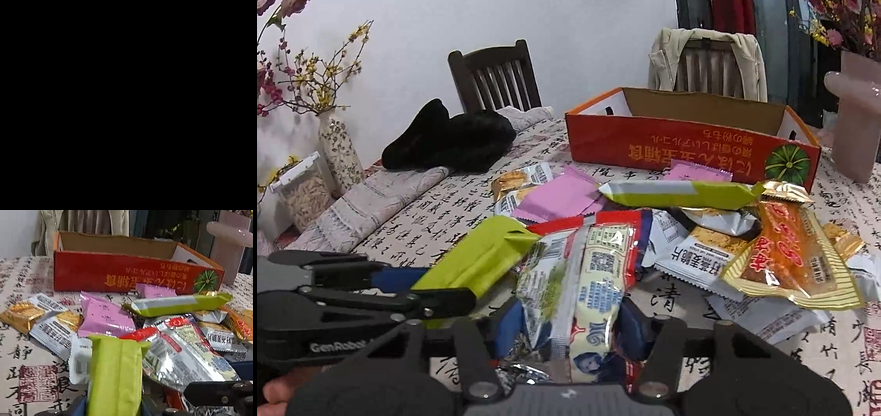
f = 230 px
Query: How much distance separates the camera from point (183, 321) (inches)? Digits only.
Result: 10.1
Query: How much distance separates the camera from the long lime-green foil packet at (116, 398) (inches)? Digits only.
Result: 5.3
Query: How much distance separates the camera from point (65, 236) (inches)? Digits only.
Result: 21.5
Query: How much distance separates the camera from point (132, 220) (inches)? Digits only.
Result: 80.5
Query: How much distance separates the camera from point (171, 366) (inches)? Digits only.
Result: 7.9
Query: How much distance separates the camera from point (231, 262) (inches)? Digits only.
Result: 23.1
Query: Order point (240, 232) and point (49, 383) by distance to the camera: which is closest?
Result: point (49, 383)
